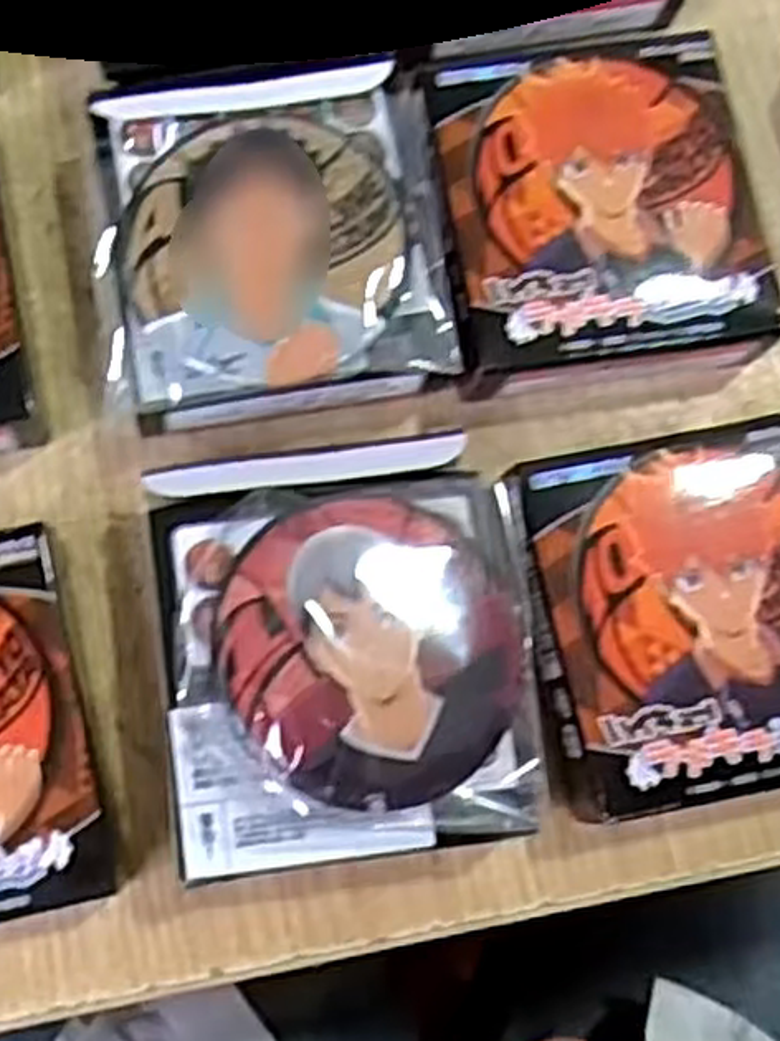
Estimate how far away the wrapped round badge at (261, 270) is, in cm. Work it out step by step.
Edge pixels: (107, 251), (444, 251)
True size: about 6.7 cm
Apparent size = 444 - 107 = 337 px
Focal length: about 1130 px
Distance from the camera = focal length * true size / apparent size = 1130 * 6.7 / 337 = 22.5 cm
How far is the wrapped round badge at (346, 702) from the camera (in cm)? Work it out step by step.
Edge pixels: (314, 487), (369, 857)
True size: about 6.7 cm
Apparent size = sqrt((369 - 314)^2 + (857 - 487)^2) = 374 px
Distance from the camera = focal length * true size / apparent size = 1130 * 6.7 / 374 = 20.2 cm
